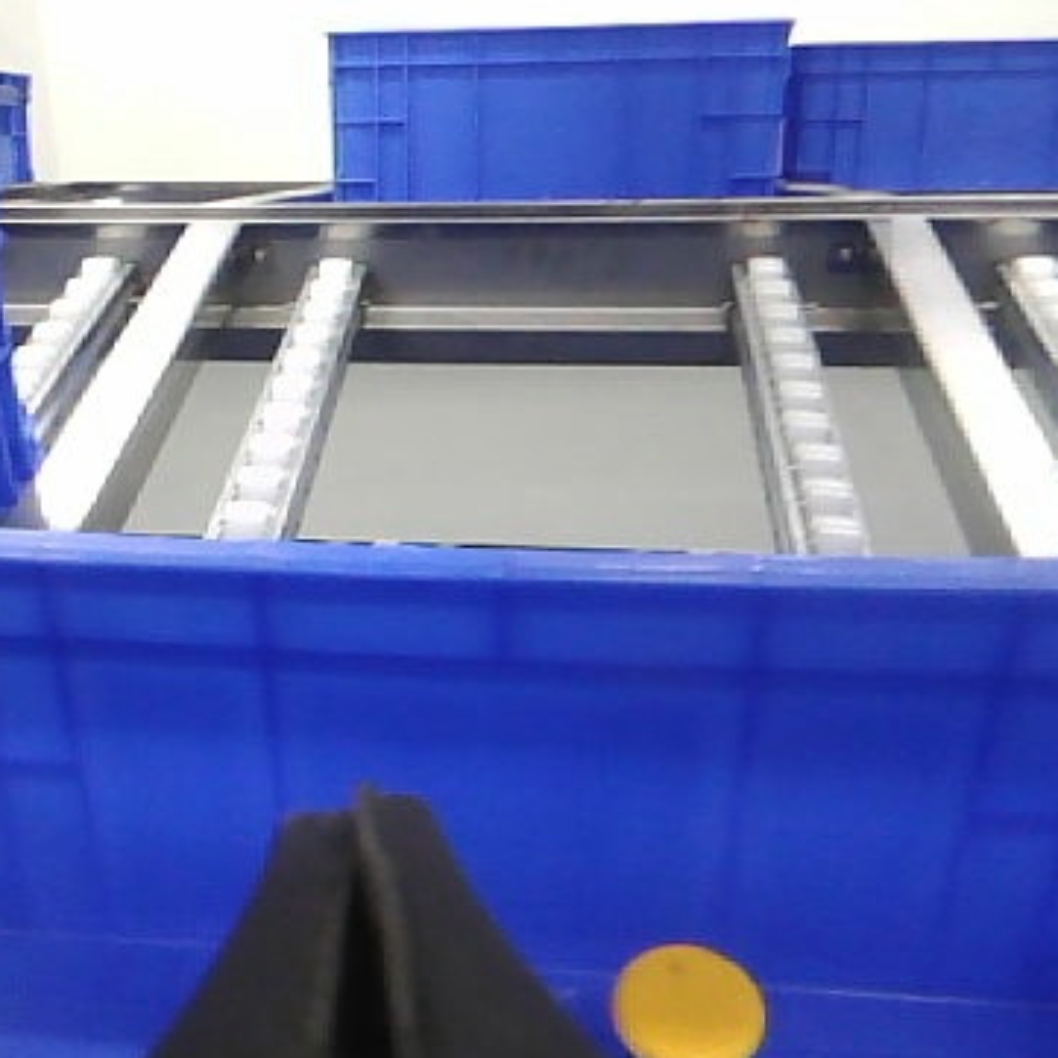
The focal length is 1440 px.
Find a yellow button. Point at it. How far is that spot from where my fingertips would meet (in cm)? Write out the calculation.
Where the fingertips would meet: at (364, 916), depth: about 11.7 cm
Yellow button: at (684, 1006), depth: about 37.4 cm
Forward = object depth - fingertip depth = 37.4 - 11.7 = 25.7 cm
Right of the fingertips: about 8.9 cm
Down from the fingertips: about 9.3 cm
Total distance = sqrt(forward^2 + right^2 + down^2) = sqrt(25.7^2 + 8.9^2 + 9.3^2) = 28.7 cm
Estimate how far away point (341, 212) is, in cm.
108.7
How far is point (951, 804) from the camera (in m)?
0.42
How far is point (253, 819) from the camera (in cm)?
46.0
